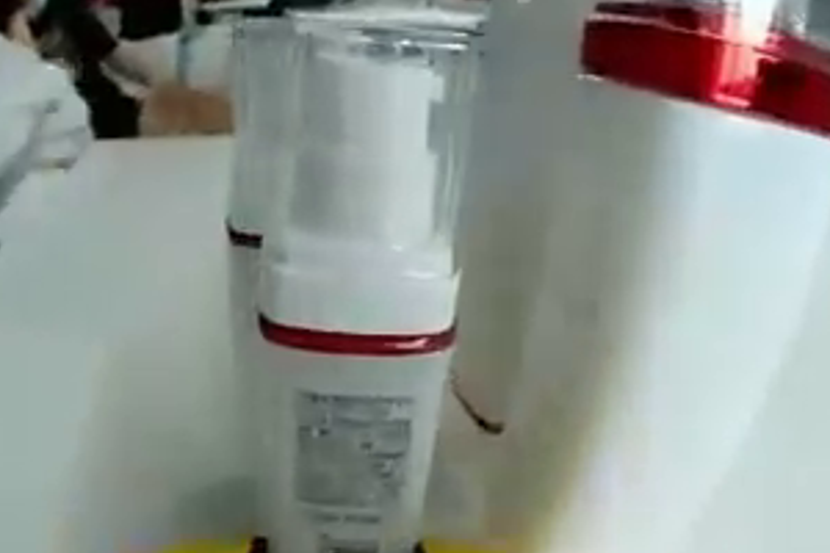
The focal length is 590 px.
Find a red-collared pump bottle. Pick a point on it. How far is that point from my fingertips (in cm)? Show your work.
Where the fingertips would meet: pixel (389, 509), depth ≈ 12.8 cm
Red-collared pump bottle: pixel (358, 280), depth ≈ 7.5 cm
Ahead = object depth - fingertip depth = 7.5 - 12.8 = -5.3 cm
Right of the fingertips ≈ -0.9 cm
Down from the fingertips ≈ -5.4 cm
Straight-line distance = √(ahead² + right² + down²) = √((-5.3)² + (-0.9)² + (-5.4)²) = 7.6 cm
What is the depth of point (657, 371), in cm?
7.2
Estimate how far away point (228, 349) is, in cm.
21.9
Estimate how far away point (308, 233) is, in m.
0.077
